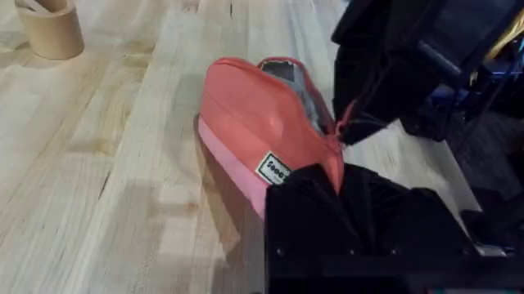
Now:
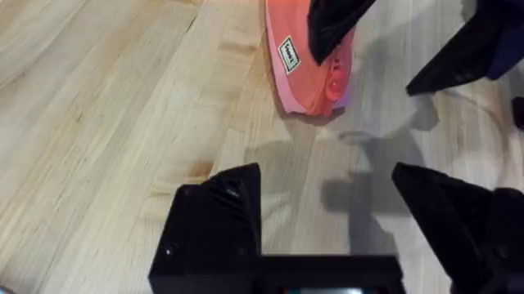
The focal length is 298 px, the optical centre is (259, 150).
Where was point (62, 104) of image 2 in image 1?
out of view
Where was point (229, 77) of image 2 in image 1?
[170, 260]
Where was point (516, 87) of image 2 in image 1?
[456, 196]
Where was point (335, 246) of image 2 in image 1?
out of view
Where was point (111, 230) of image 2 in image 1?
out of view
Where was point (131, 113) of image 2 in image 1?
out of view
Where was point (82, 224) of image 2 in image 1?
out of view
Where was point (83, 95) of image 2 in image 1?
out of view
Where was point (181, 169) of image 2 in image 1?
out of view
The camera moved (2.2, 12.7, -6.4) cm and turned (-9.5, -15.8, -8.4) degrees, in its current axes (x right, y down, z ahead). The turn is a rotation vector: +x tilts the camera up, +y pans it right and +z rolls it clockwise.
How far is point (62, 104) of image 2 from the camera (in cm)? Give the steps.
In image 1: out of view, so can't triangulate
Depth by eye ~ 30.9 cm
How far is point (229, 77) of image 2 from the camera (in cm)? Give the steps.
In image 1: (170, 260)
Lens distortion: small
Without the rotation = (170, 260) rotated by (9.5, 15.8, 8.4) degrees = (246, 196)
Shift in y = 196 - 77 = 119 px
Pixels from centre = 196 - 150 = 46 px
Depth = (focal length * move down - pixels from centre * move ahead) / shift = (298 * 12.7 - 46 * (-6.4)) / 119 = (3784.6 - (-294.4)) / 119 = 4079 / 119 = 34.3 cm
